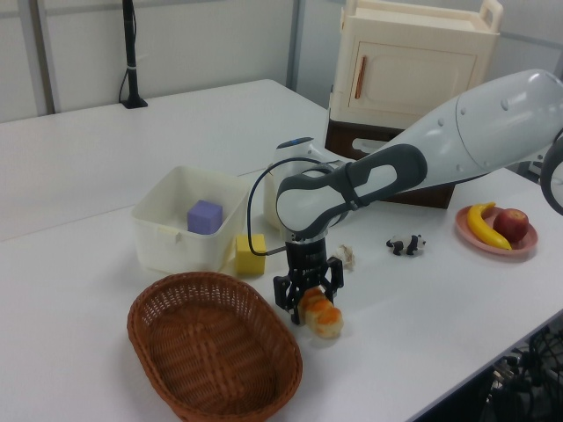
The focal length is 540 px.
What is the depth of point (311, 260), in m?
0.965
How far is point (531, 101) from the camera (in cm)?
61.0
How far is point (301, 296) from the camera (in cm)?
99.8
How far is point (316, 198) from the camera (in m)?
0.778
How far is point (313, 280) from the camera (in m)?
1.009
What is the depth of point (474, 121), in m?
0.652
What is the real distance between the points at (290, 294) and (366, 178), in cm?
36.5
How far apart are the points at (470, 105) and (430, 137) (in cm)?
6.1
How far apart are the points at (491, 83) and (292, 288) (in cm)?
52.5
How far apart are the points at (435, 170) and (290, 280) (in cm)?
39.3
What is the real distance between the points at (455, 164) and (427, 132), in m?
0.054
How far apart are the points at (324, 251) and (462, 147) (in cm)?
37.4
